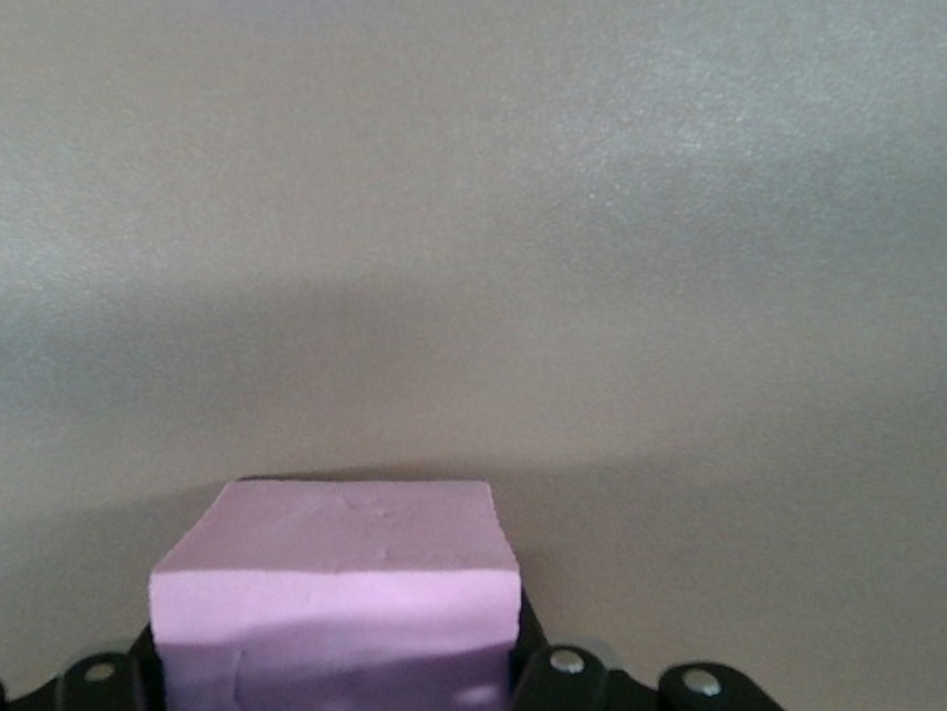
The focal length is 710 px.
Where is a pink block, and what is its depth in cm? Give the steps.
Pixel: (334, 620)
Edges: (153, 624), (516, 624)
Span in the image = 516 − 153 = 363 px
Real span ≈ 5.9 cm
Depth = focal length × real span / span in the image = 710 × 5.9 / 363 = 11.5 cm
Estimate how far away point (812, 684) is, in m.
0.18
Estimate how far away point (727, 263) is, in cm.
16.3
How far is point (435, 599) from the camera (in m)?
0.11
